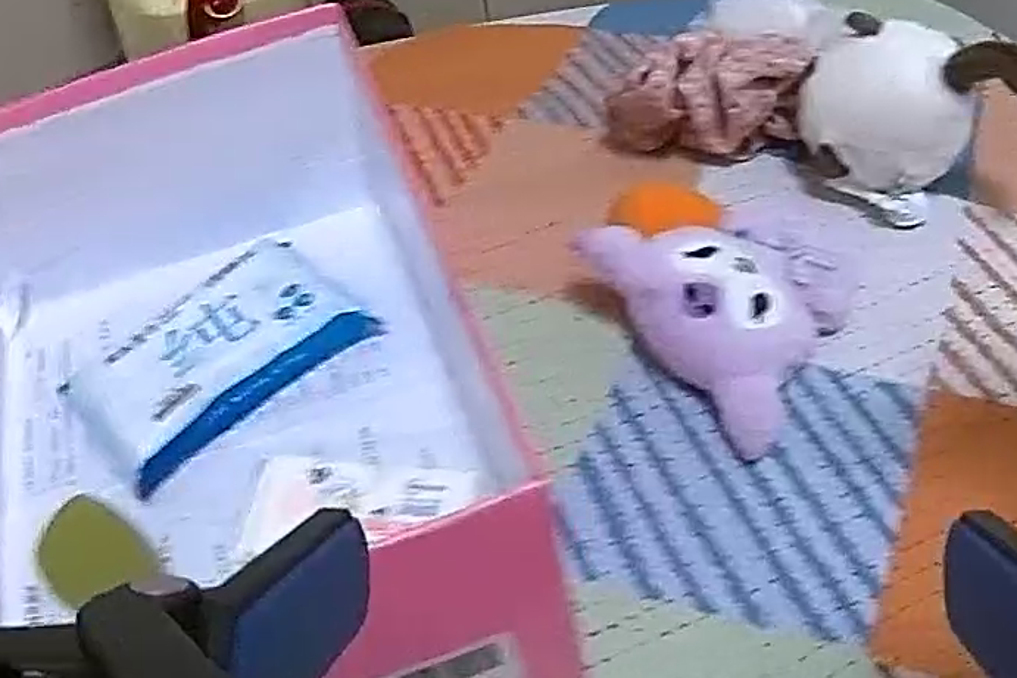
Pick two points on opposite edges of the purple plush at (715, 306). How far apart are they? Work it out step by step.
Real size ≈ 6.4 cm
Edges: (655, 360), (780, 250)
Size in the image = √((780 - 655)² + (360 - 250)²) = 167 px
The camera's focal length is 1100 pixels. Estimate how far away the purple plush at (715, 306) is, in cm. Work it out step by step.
Depth = focal length × real size / size in the image = 1100 × 6.4 / 167 = 42.2 cm
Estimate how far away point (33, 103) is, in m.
0.414
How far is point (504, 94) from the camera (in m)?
0.605
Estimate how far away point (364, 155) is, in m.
0.483
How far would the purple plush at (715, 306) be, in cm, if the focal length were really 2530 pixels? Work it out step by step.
Depth = focal length × real size / size in the image = 2530 × 6.4 / 167 = 97.0 cm
